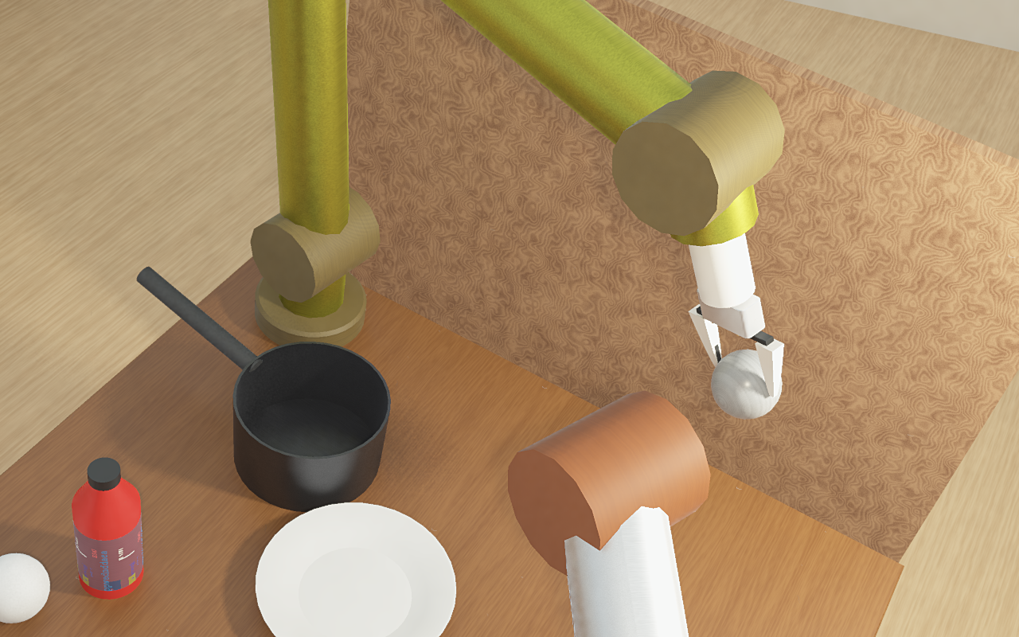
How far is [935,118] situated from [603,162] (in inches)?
82.02

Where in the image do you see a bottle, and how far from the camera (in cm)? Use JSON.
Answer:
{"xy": [107, 532], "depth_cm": 128.7}

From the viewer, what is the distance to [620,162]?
113.8 centimetres

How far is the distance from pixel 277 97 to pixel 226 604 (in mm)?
535

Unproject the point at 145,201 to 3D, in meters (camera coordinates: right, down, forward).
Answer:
(-0.740, -0.239, 2.755)

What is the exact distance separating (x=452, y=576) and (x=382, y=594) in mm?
75

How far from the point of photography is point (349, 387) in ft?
5.126

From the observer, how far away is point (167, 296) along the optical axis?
1516mm

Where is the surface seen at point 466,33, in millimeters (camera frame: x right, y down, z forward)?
(-51, -343, 1633)

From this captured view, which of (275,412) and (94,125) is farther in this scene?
(94,125)

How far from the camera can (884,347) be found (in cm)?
159.5

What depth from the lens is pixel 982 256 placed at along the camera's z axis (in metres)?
1.464

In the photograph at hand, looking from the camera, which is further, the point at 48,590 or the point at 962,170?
the point at 962,170

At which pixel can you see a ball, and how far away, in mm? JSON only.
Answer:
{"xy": [742, 385], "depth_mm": 1261}

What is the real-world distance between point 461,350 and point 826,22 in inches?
93.69

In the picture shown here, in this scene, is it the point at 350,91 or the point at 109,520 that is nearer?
the point at 109,520

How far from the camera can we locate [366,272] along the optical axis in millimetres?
1970

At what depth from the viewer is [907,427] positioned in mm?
1647

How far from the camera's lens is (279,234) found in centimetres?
154.5
